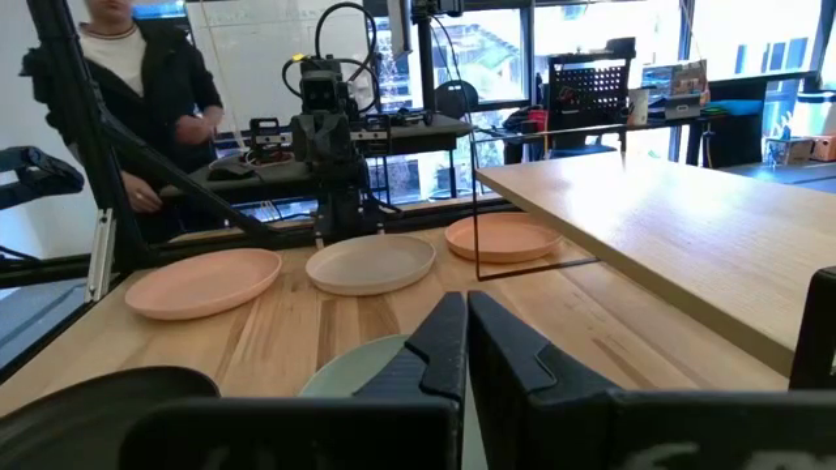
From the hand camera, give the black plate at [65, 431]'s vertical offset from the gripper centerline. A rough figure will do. Move 21 cm down.
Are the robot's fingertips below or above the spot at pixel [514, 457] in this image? The robot's fingertips appear above the spot at pixel [514, 457] in the image.
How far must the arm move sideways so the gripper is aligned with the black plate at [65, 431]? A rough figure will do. Close to 30 cm left.
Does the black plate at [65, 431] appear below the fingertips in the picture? Yes.
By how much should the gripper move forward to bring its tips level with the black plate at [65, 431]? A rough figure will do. 17 cm.
